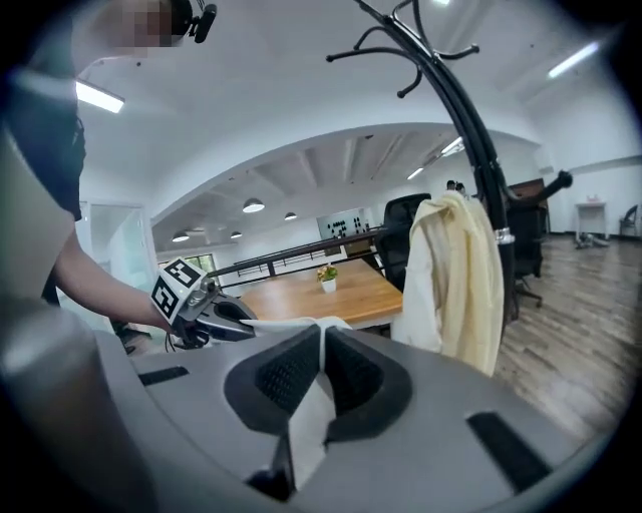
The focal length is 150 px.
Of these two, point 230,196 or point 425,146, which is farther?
point 230,196

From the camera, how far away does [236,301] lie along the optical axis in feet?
0.86

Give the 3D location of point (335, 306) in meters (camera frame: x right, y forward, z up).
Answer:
(0.052, 0.625, -0.224)

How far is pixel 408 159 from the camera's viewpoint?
450.8 cm

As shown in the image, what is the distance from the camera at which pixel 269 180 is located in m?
4.69

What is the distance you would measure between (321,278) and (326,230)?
6.56 meters

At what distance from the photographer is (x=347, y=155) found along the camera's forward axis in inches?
168.01

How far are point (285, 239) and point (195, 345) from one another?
21.739 ft

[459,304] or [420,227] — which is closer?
[459,304]

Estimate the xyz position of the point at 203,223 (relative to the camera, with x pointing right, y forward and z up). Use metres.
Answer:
(-4.199, 4.438, 1.041)

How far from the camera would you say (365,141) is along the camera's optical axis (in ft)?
11.99

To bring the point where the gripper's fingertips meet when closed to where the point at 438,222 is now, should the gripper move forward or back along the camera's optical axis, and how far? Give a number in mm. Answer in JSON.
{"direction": "forward", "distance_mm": 102}

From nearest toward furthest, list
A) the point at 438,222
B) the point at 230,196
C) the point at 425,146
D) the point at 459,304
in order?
the point at 459,304 → the point at 438,222 → the point at 425,146 → the point at 230,196

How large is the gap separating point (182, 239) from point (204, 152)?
351.7cm

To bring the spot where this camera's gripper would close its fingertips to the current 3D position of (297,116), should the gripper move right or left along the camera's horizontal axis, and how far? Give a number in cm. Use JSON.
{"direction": "left", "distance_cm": 28.9}

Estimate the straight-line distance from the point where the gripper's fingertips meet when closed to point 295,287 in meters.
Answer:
0.94

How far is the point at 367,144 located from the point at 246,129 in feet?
12.09

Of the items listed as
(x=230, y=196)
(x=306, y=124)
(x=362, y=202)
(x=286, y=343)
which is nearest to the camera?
(x=286, y=343)

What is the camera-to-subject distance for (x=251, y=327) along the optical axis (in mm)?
222

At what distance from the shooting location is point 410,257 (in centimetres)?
24.6

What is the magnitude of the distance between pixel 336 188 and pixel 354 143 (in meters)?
2.52

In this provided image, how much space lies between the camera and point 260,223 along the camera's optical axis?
20.976 feet

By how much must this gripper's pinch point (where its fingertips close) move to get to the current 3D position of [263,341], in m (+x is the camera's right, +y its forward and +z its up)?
(-0.027, -0.032, 0.004)

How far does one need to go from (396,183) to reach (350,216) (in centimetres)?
261.8

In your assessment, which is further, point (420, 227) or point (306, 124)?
point (306, 124)

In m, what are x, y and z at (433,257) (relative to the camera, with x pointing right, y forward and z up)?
(0.177, 0.211, -0.005)

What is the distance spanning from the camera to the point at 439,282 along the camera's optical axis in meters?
0.20
